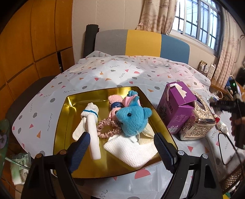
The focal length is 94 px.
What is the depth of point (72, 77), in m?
0.53
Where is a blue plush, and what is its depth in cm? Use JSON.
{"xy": [133, 119], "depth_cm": 20.1}
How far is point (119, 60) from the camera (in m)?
0.67
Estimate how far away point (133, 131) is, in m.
0.20
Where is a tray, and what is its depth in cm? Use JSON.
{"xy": [74, 103], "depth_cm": 34.3}
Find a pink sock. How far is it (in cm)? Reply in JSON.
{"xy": [114, 103], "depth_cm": 29.7}
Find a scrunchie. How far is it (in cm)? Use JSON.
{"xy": [106, 128], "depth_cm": 27.0}
